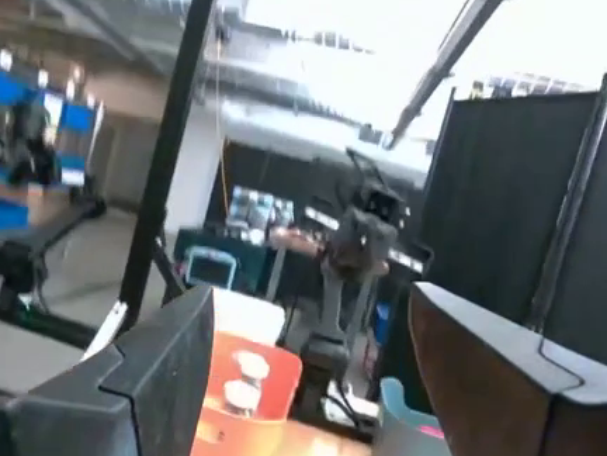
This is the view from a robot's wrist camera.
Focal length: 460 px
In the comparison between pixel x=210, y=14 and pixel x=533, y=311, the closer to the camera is pixel x=210, y=14.
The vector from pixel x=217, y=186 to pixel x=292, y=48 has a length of six feet.
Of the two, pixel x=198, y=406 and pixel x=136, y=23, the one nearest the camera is pixel x=198, y=406.
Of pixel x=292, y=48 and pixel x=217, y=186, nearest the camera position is pixel x=292, y=48.
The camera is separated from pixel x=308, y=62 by fourteen feet.
